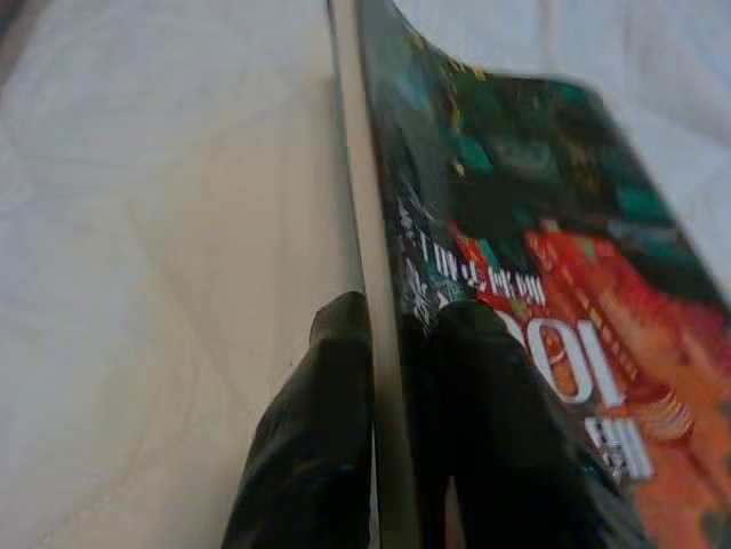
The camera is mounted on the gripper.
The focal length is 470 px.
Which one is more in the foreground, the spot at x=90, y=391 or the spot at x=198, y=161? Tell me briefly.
The closer one is the spot at x=90, y=391.
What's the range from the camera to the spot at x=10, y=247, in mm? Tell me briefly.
152 mm from the camera.
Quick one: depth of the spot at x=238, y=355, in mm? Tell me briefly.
Around 134 mm.
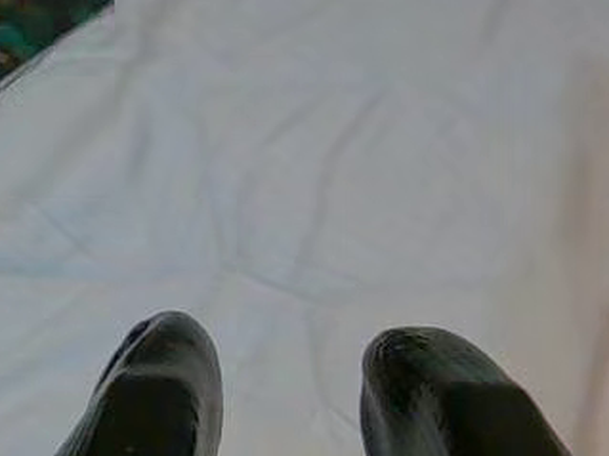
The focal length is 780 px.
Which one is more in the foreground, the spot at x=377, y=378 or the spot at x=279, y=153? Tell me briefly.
The closer one is the spot at x=377, y=378.
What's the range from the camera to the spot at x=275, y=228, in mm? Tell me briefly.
281 mm from the camera.
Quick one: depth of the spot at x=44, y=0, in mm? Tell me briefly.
Around 346 mm.
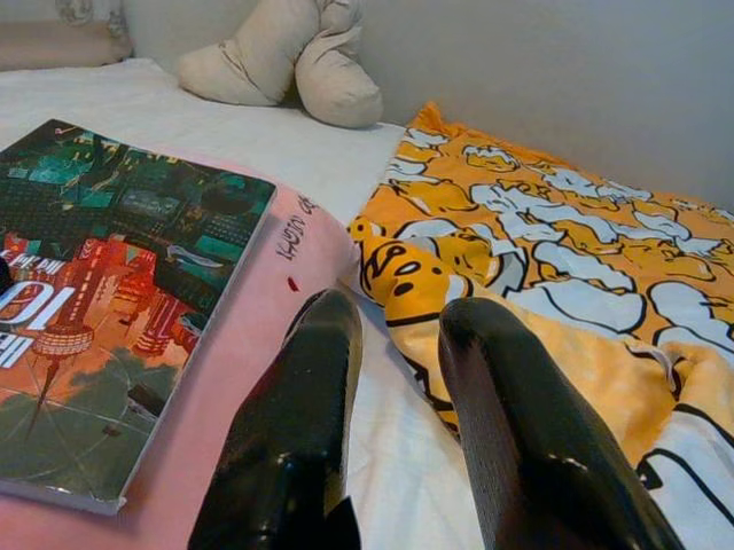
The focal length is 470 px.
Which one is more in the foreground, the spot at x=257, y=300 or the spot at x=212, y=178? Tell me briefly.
The closer one is the spot at x=257, y=300.
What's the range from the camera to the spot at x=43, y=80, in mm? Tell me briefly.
918 mm from the camera.
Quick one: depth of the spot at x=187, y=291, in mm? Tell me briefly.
Around 213 mm.
